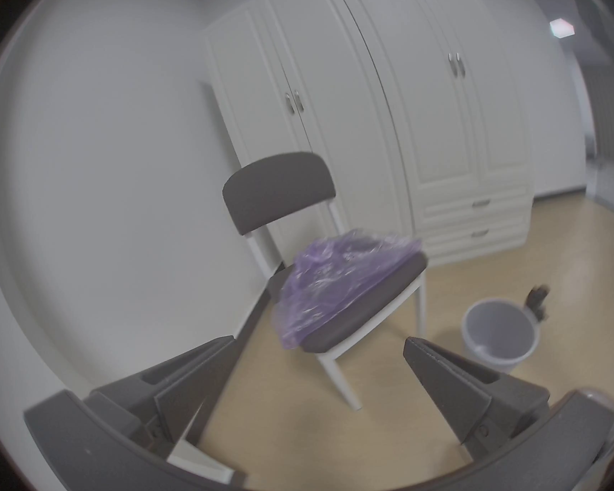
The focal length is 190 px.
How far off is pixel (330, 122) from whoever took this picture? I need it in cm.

75 cm

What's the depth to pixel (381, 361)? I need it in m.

0.61 m

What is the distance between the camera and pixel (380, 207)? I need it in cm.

88 cm

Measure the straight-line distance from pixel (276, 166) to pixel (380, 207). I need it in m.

0.56 m

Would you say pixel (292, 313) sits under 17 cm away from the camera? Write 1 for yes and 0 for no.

0

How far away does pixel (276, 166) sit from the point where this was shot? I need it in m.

0.59 m

